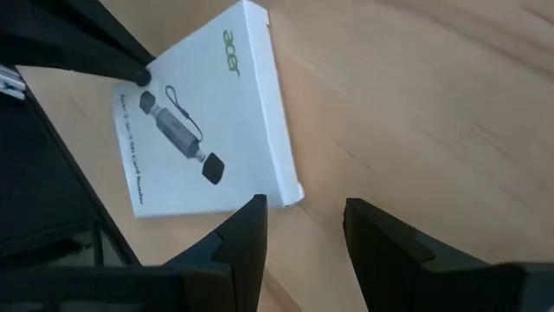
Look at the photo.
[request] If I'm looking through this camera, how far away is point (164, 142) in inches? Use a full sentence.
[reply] From the lens, point (164, 142) is about 5.9 in away.
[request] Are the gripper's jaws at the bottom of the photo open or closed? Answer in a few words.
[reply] They are open.
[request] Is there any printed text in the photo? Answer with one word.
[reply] Yes
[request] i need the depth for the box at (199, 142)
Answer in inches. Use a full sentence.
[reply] The camera sees the box at (199, 142) at a depth of 5.3 in.
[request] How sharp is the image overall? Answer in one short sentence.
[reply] The image is somewhat soft and blurry.
